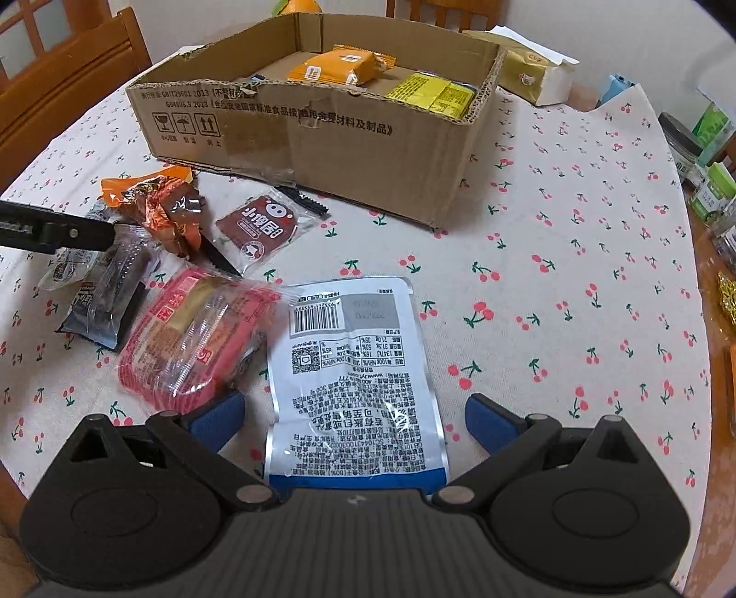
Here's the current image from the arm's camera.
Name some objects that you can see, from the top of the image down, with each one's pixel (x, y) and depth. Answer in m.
- yellow snack packet: [348, 65]; 0.246 m
- cardboard box: [542, 76]; 0.274 m
- yellow snack packet: [433, 93]; 0.239 m
- cardboard box: [228, 105]; 0.168 m
- orange brown snack packet: [112, 189]; 0.195 m
- orange snack packet: [165, 201]; 0.185 m
- red snack packet: [259, 228]; 0.193 m
- red snack packet: [194, 337]; 0.140 m
- white blue snack packet: [355, 406]; 0.144 m

